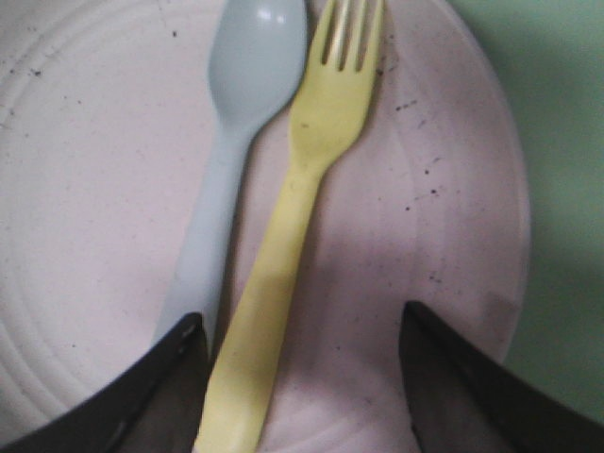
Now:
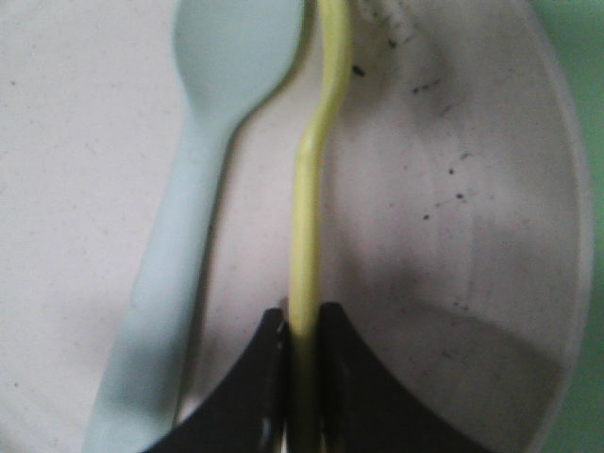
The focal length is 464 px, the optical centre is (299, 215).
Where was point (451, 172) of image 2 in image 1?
[427, 172]
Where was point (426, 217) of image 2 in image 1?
[407, 208]
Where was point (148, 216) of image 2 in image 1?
[186, 208]
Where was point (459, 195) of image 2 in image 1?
[433, 191]
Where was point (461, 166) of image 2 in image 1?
[434, 168]
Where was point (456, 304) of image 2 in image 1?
[431, 278]
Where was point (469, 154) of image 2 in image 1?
[440, 158]
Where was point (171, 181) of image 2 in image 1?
[205, 180]
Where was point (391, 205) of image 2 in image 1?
[379, 199]
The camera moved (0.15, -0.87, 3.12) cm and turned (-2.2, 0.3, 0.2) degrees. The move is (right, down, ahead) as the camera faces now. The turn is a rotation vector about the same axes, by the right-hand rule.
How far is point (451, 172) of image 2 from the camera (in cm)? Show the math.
In image 1: (427, 172)
Lens distortion: small
With the camera's turn undone = (427, 172) rotated by (2.2, -0.3, -0.2) degrees = (425, 154)
Parallax in x = 425 - 451 = -26 px
Pixels from centre = 425 - 299 = 126 px
Depth = (focal length · move right - pixels from centre · move ahead) / parallax = (464 · 0.15 - 126 · 3.12) / (-26) = (69.6 - 393.12) / (-26) = -323.52 / (-26) = 12.4 cm
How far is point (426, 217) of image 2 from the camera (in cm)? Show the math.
In image 1: (407, 208)
Lens distortion: small
With the camera's turn undone = (407, 208) rotated by (2.2, -0.3, -0.2) degrees = (405, 190)
Parallax in y = 190 - 217 = -27 px
Pixels from centre = 190 - 215 = -25 px
Depth = (focal length · move down - pixels from centre · move ahead) / parallax = (464 · (-0.87) - (-25) · 3.12) / (-27) = (-403.68 - (-78)) / (-27) = -325.68 / (-27) = 12.1 cm
